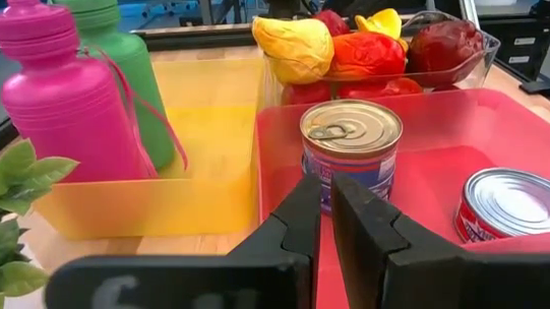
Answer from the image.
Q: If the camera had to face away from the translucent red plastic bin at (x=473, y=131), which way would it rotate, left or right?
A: left
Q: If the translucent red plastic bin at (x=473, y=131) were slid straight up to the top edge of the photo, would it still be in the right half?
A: yes
